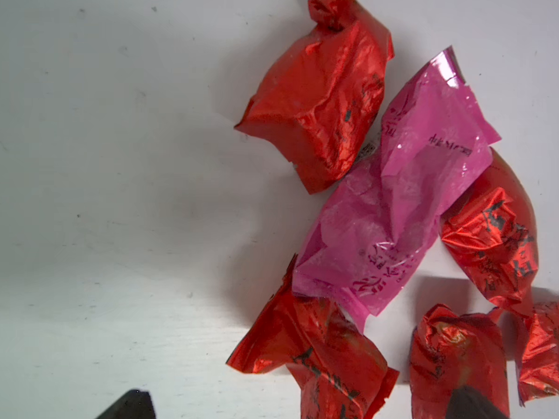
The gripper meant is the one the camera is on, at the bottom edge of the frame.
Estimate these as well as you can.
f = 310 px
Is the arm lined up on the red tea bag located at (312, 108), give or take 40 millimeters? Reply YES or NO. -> NO
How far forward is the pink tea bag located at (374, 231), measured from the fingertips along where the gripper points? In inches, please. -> 2 inches
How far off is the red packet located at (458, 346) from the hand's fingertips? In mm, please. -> 119 millimeters
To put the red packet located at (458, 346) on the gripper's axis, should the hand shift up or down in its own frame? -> Down
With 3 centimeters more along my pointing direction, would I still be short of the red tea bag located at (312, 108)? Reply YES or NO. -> YES
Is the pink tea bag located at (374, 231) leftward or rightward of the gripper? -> Right
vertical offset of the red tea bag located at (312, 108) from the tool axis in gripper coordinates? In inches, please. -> Up: 3 inches
